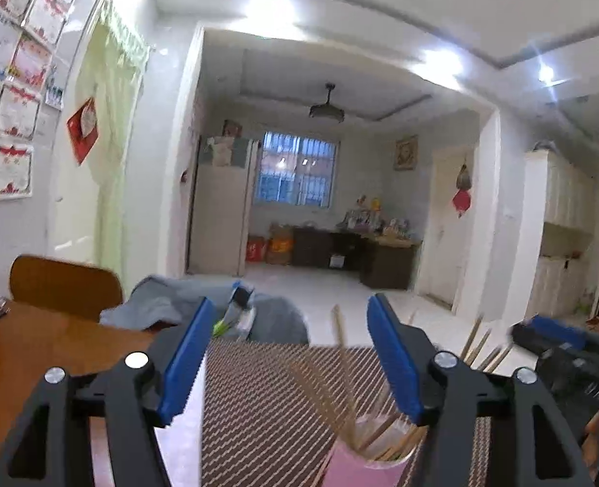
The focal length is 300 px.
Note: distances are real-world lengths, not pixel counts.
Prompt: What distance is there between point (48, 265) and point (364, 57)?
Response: Around 263.7 cm

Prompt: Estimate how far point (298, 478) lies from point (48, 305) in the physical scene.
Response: Around 81.7 cm

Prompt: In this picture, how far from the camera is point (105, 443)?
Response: Around 25.8 cm

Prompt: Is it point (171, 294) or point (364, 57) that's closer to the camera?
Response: Point (171, 294)

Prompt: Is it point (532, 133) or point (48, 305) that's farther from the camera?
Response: Point (532, 133)

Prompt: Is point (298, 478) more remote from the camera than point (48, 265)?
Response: Nope

